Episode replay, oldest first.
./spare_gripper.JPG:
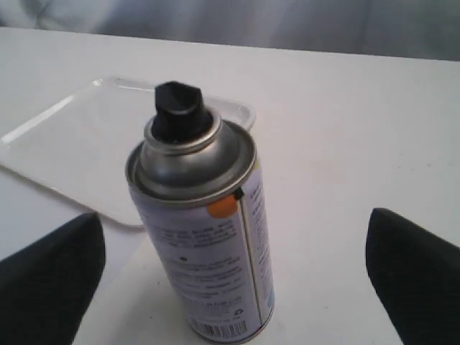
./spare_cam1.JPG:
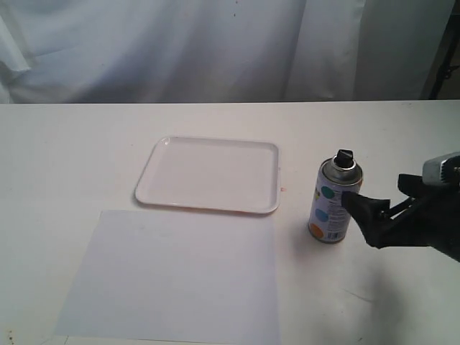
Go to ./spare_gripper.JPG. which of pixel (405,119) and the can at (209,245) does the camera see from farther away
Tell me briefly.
It's pixel (405,119).
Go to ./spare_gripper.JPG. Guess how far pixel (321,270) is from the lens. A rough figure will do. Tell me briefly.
About 26 cm from the camera.
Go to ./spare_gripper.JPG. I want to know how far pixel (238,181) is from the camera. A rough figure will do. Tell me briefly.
I'd say 14 cm.
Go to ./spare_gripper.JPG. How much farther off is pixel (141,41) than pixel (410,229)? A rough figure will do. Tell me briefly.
Roughly 53 cm farther from the camera.
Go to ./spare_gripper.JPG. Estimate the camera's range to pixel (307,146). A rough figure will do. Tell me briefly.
The camera is 36 cm from pixel (307,146).
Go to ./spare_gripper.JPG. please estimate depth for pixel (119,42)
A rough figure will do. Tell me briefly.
That's 62 cm.
